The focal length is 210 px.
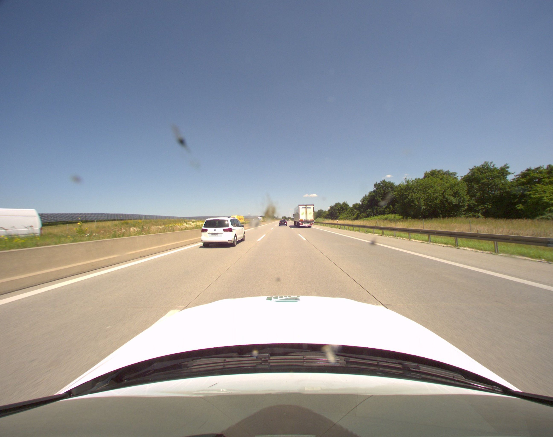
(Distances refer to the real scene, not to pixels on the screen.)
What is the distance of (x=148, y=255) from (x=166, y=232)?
95.3 inches

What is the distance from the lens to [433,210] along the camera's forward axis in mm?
35968

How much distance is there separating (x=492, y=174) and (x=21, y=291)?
48.6 meters

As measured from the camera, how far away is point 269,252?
31.3ft

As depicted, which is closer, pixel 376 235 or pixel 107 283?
pixel 107 283

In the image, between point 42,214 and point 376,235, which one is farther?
point 376,235

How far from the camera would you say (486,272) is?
218 inches

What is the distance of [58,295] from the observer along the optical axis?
425 centimetres

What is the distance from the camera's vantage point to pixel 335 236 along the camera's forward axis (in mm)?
17371

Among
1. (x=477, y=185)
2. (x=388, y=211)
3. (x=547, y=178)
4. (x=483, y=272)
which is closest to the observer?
(x=483, y=272)

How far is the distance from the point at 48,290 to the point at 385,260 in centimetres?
929

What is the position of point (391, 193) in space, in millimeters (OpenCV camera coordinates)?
(30626, -6596, 57144)

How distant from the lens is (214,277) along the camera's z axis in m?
5.47

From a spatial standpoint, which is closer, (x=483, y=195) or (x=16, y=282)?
(x=16, y=282)

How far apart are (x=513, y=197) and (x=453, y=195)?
22.6 ft

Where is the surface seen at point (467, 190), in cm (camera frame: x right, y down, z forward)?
(3095, -440, 3418)

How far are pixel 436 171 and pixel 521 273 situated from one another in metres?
49.9

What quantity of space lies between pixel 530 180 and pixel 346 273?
40.9 m

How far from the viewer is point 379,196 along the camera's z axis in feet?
210

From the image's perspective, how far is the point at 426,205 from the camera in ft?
109

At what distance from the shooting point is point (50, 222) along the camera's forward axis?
41.1ft

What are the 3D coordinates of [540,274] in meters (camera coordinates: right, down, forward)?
(6.71, 1.44, 5.32)

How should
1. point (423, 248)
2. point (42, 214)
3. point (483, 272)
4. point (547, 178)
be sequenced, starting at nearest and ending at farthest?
1. point (483, 272)
2. point (423, 248)
3. point (42, 214)
4. point (547, 178)
